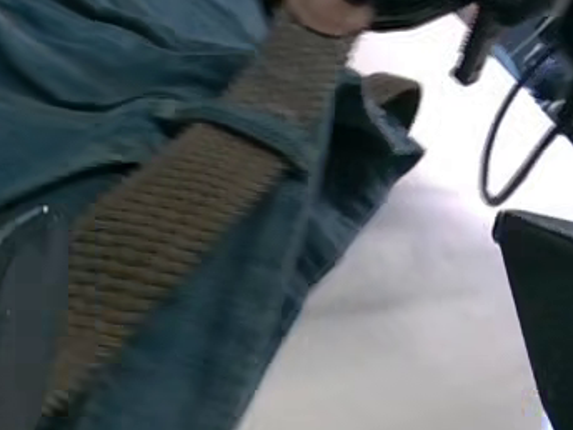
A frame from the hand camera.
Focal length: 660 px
Please report how much more distance separates the camera from point (14, 10) than from point (29, 155).
A) 18 mm
B) 8 mm
C) 38 mm
Answer: C)
How much distance separates the camera from point (337, 74)?
A) 404 mm
B) 236 mm
Answer: B)
How far away does point (353, 185) sit from the point where this was shot?
A) 1025 mm
B) 345 mm
C) 595 mm
D) 200 mm
Answer: B)
i need the depth for point (4, 55)
A) 261 mm
B) 806 mm
C) 459 mm
D) 1416 mm
Answer: A)
Please report the distance between the lens and point (0, 69).
A) 157 mm
B) 259 mm
Answer: B)
Not the pixel distance, the real one: how far is point (14, 10) from point (29, 155)?
A) 81 mm
B) 134 mm
Answer: A)
I'd like the distance from the camera to point (322, 29).
A) 411 mm
B) 693 mm
C) 244 mm
Answer: C)
